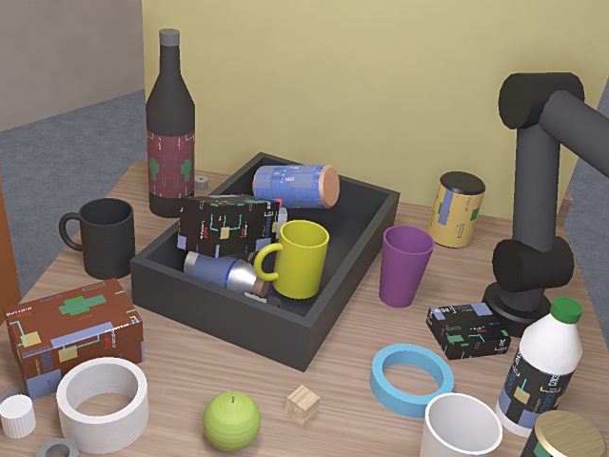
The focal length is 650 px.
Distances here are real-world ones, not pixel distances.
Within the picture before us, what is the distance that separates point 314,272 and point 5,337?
0.41 meters

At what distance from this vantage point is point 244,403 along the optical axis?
2.257 ft

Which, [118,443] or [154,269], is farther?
[154,269]

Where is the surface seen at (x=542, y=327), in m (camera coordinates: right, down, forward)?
(0.258, 0.107, 0.708)

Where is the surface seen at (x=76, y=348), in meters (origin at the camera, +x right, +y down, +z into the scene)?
(-0.259, 0.137, 0.728)

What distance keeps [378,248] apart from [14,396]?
0.57 meters

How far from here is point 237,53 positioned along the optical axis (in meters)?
1.19

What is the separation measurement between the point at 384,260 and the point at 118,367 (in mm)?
386

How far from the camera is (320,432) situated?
73.7 cm

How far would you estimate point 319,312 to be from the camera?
79.6cm

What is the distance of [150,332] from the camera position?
843mm

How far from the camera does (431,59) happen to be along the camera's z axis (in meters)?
1.14

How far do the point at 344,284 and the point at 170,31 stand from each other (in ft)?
1.46

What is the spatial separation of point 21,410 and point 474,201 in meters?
0.71

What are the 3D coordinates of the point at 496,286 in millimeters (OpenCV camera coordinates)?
(279, 84, 948)

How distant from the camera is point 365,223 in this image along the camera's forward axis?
3.641 feet

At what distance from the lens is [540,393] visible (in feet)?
2.38

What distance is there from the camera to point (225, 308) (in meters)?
0.81

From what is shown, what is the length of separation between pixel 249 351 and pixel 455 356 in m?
0.27
